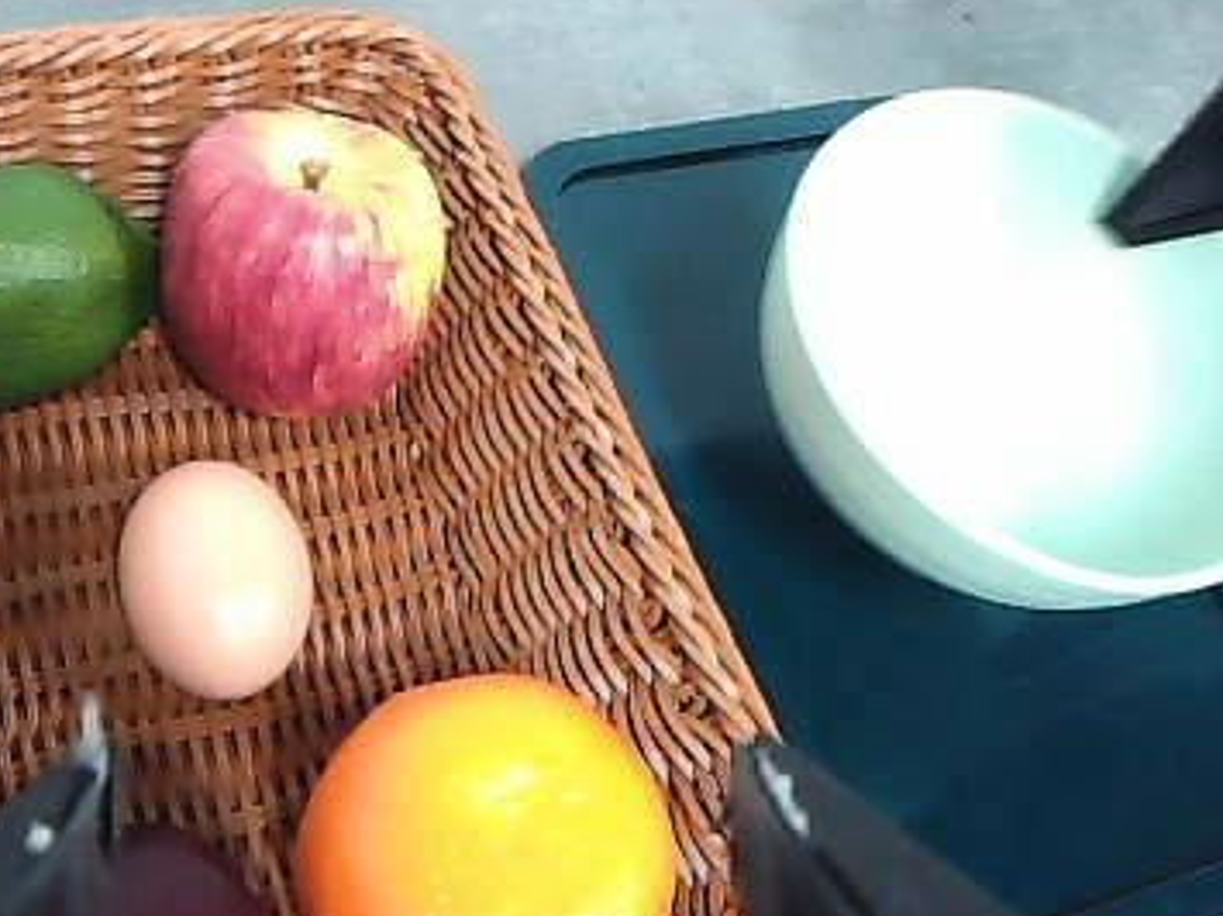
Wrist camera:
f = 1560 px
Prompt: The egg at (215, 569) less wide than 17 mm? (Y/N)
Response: N

